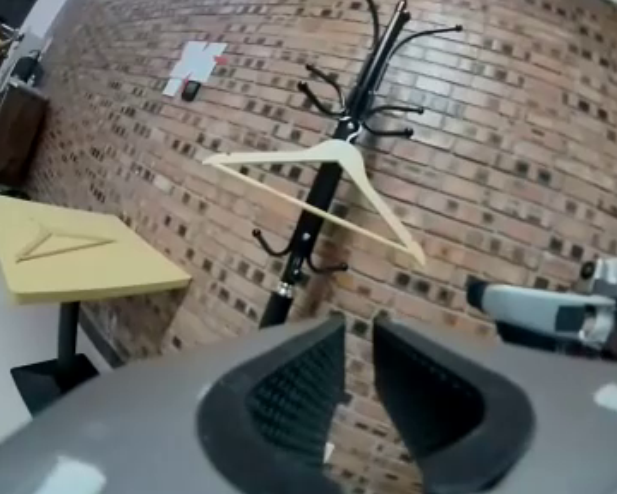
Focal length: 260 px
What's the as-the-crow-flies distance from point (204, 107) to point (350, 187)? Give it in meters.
0.775 m

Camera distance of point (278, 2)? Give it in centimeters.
Its depth is about 90.1 cm.

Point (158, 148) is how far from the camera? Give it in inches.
About 43.9 in.

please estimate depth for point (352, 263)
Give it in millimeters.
Maybe 752 mm.

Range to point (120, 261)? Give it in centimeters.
Depth: 86.4 cm.

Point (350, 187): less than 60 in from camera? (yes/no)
yes

